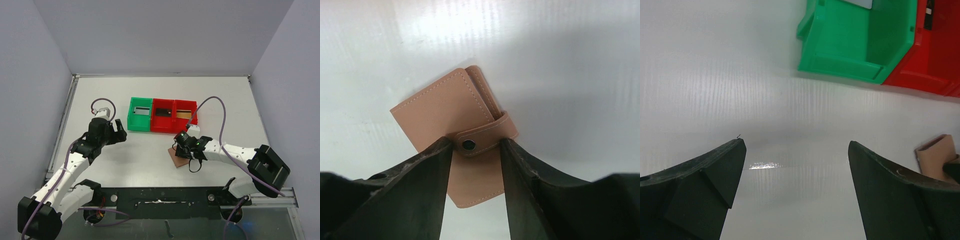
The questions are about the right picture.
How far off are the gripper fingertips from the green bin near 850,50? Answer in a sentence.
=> Distance is 19.2 cm.
